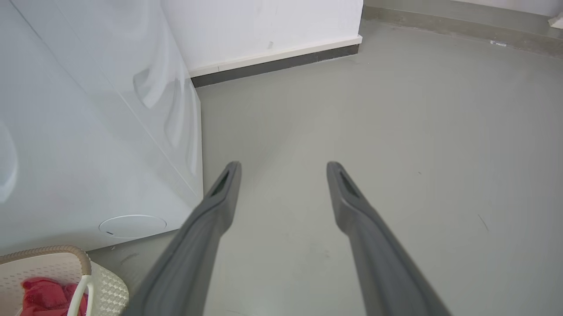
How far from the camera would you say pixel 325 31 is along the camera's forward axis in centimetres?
81.1

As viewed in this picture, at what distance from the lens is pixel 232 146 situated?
655 mm

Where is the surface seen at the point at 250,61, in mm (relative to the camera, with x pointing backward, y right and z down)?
(-825, -111, -356)

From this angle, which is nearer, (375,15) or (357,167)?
(357,167)

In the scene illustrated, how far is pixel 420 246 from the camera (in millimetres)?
437

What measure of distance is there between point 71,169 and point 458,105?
37.51 inches

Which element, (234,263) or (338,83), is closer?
(234,263)

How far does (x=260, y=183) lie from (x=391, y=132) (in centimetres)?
41.0

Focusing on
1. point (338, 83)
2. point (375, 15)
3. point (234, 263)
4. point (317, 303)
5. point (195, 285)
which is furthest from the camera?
point (375, 15)

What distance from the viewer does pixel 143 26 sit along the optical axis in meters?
0.410

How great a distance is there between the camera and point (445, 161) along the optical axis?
558mm

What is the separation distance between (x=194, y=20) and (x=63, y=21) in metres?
0.589

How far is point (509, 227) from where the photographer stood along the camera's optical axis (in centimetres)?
44.1

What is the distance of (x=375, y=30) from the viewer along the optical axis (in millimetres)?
1049

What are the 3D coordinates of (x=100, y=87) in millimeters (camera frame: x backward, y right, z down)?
(-235, -197, -74)

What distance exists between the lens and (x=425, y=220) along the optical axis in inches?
18.44

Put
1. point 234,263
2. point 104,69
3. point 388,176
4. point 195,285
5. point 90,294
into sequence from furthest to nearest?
point 388,176 > point 234,263 > point 90,294 > point 104,69 > point 195,285

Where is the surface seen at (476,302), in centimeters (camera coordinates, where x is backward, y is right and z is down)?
(-36.9, 35.4, 26.5)

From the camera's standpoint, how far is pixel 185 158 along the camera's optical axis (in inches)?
18.69

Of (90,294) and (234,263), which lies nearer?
(90,294)

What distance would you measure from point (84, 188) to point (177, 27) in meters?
0.612

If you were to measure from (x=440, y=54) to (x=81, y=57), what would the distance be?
3.730ft

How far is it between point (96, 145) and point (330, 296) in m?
0.440
